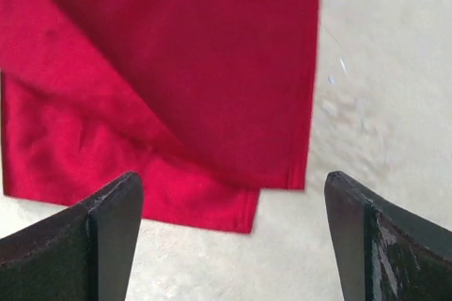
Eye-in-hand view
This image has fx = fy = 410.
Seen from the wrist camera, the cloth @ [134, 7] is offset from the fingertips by 0.066 m to the left.
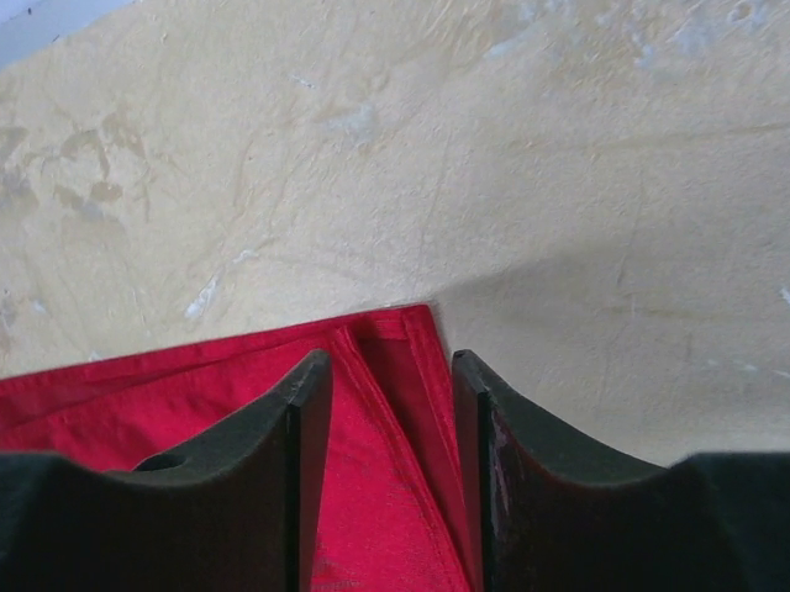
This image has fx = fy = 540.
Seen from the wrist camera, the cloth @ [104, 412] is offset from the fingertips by 0.134 m to the left.
